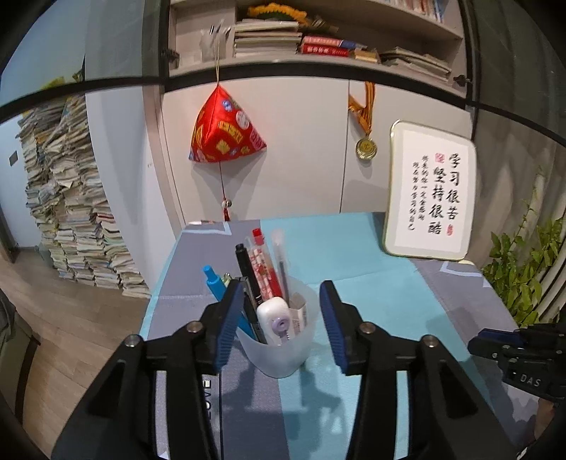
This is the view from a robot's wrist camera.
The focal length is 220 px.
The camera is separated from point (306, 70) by 46.4 cm.
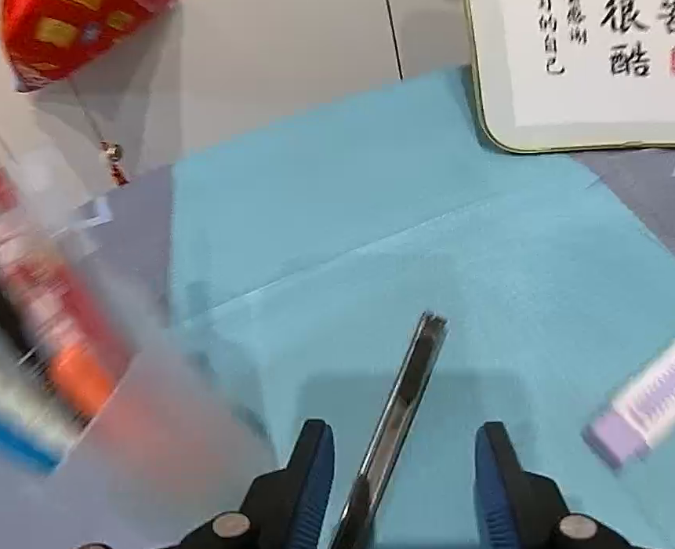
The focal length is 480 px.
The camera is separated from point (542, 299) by 20.2 cm.
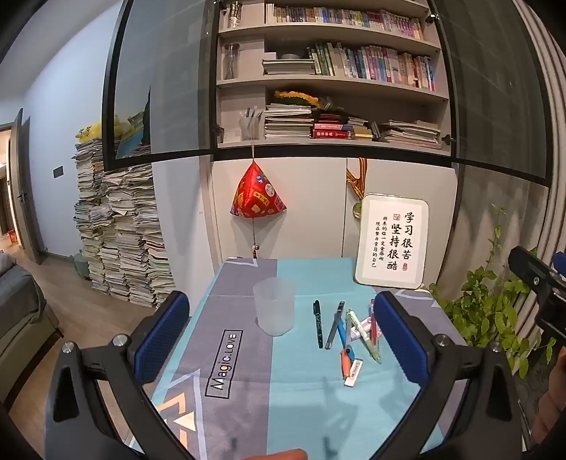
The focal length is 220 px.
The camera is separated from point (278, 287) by 42.1 cm.
